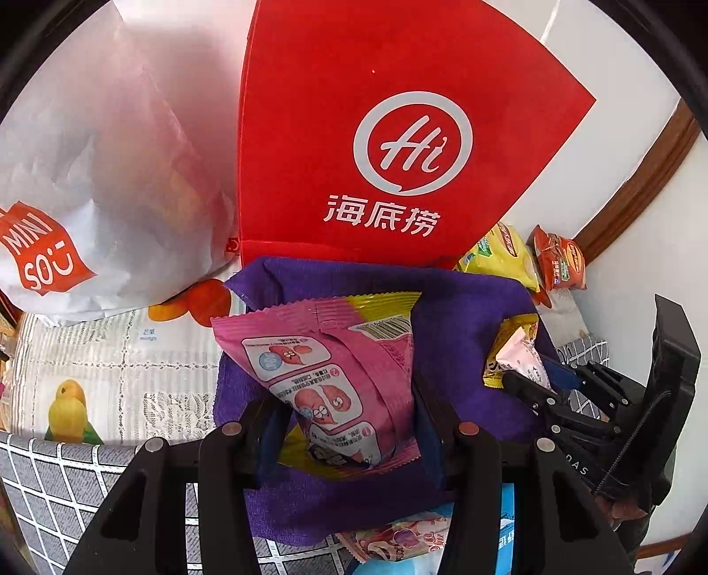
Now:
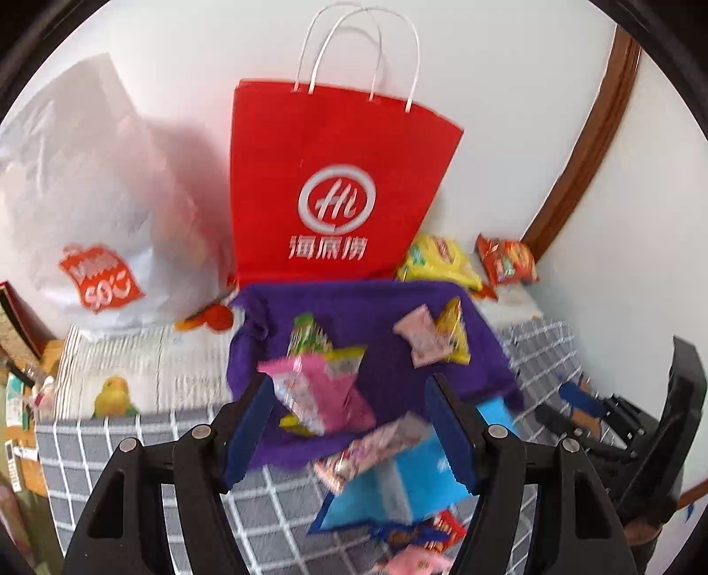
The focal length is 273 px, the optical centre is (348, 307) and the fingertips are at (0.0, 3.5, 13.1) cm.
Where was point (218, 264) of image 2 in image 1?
[213, 223]
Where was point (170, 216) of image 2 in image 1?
[136, 150]
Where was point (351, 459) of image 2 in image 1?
[393, 543]
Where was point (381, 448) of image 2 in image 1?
[432, 539]
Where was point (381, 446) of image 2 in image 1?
[433, 537]
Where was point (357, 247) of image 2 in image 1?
[426, 221]
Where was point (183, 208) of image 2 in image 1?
[163, 139]
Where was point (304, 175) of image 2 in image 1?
[372, 95]
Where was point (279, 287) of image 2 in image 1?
[302, 265]
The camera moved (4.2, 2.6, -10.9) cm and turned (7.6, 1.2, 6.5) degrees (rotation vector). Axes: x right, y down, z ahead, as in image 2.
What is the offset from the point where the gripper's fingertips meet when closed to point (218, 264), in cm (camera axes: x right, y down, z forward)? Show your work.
Same point in image 1: (213, 223)
Lens distortion: too large to triangulate
Depth ≈ 31.8 cm
Right of the camera ≈ -16.7 cm
Down from the camera ≈ -5.5 cm
From the fingertips = (right, down, depth) − fingertips = (-16.7, -5.5, 31.8) − (0.0, 3.5, 13.1) = (-16.7, -9.0, 18.7) cm
Between the fingers? no
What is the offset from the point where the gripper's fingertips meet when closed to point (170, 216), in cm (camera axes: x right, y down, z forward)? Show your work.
Same point in image 1: (136, 150)
Lens distortion: too large to triangulate
Depth ≈ 21.4 cm
Right of the camera ≈ -17.4 cm
Down from the camera ≈ -8.9 cm
From the fingertips = (right, down, depth) − fingertips = (-17.4, -8.9, 21.4) − (0.0, 3.5, 13.1) = (-17.4, -12.4, 8.3) cm
Between the fingers? no
